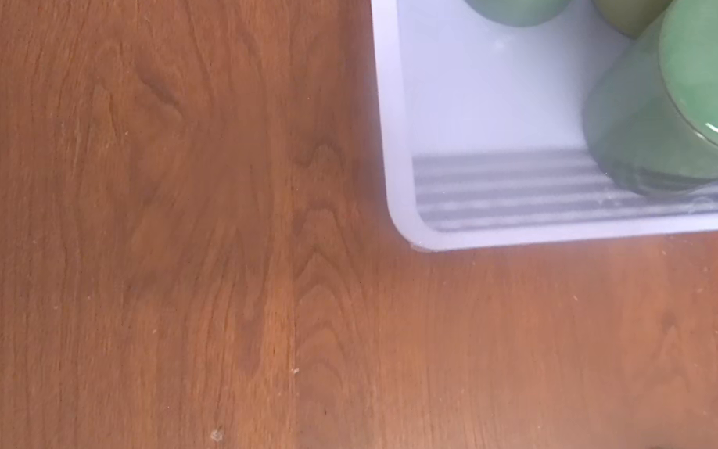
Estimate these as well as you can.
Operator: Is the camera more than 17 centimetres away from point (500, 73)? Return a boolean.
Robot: True
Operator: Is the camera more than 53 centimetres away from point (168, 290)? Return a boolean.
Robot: False
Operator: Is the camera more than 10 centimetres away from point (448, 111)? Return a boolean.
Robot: True
